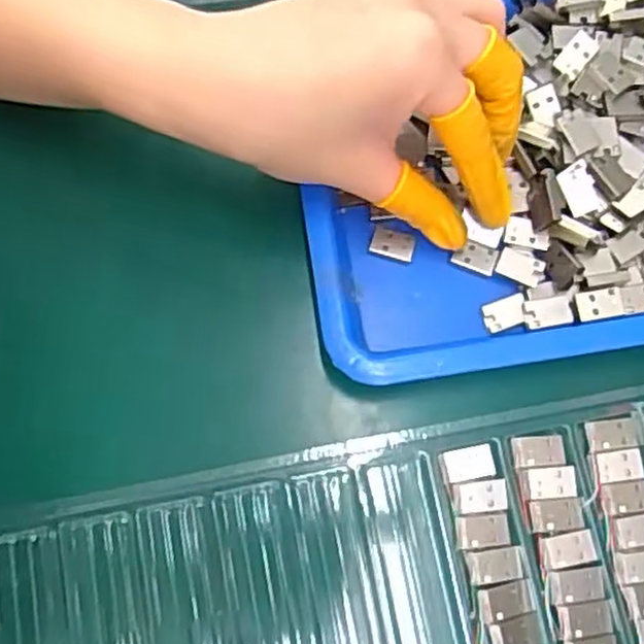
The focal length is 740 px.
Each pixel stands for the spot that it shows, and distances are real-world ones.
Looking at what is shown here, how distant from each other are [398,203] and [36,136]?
0.551 ft

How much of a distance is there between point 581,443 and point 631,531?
37 millimetres

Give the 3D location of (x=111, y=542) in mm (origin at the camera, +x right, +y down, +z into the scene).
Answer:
(-78, 83, 279)

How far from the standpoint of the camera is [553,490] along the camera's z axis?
0.911 ft

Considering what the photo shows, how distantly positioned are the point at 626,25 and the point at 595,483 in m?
0.192

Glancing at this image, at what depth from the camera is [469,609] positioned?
269 mm

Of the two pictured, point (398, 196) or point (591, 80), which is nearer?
point (398, 196)

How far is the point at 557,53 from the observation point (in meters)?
0.313

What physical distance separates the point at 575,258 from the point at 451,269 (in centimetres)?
4.9

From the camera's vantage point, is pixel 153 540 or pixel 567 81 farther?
pixel 567 81

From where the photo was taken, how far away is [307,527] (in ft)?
0.921

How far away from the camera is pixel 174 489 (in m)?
0.284

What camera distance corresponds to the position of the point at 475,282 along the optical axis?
0.300m

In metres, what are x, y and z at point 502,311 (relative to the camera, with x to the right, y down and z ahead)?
(0.073, -0.004, 0.295)

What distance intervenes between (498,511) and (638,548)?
0.053m

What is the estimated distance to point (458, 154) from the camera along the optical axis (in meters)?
0.258

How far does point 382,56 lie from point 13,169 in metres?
0.180

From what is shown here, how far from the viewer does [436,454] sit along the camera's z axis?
28.4cm

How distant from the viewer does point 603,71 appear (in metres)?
0.307

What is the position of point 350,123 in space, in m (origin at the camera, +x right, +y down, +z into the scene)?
(0.010, -0.064, 0.240)

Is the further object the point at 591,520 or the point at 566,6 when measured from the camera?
the point at 566,6
